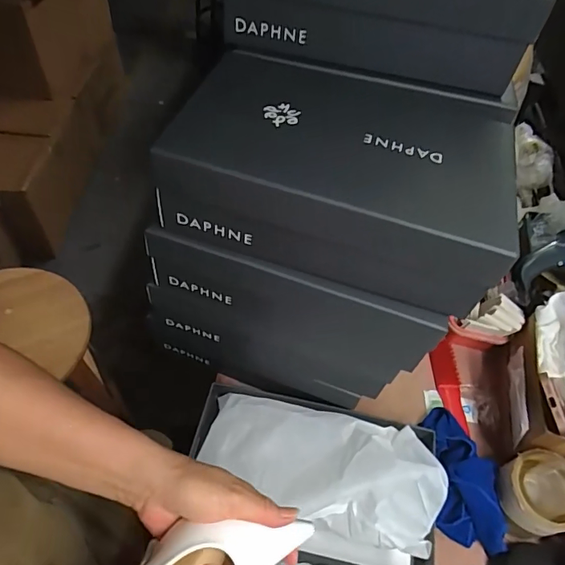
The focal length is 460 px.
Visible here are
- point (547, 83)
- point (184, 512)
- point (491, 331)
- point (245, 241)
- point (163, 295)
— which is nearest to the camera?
point (184, 512)

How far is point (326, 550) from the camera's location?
54.6 centimetres

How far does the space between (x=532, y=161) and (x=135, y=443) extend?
91.5cm

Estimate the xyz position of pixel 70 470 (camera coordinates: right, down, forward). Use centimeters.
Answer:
(-16.4, 14.5, 35.7)

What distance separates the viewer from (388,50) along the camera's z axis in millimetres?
461

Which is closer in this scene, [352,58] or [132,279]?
[352,58]

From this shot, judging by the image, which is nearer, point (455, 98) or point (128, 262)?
point (455, 98)

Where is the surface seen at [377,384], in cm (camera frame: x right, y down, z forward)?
(11.3, 12.1, 54.8)

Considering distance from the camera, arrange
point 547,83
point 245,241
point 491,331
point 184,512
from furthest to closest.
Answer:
point 547,83 → point 491,331 → point 245,241 → point 184,512

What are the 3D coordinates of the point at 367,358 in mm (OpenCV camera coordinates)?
(94, 84, 511)

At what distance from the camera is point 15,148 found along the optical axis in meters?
1.55

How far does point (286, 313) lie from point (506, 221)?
226 mm

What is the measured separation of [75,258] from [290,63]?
130.8 cm

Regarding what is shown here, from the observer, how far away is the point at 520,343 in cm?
66.8

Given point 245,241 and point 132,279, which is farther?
point 132,279

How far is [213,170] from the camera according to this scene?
367mm

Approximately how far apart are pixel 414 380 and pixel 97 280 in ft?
3.90

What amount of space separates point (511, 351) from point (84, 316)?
709 millimetres

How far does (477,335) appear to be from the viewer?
701 mm

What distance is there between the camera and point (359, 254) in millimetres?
392

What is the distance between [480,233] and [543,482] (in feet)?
1.29

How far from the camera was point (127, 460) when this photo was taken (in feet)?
1.18

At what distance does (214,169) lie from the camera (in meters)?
0.37
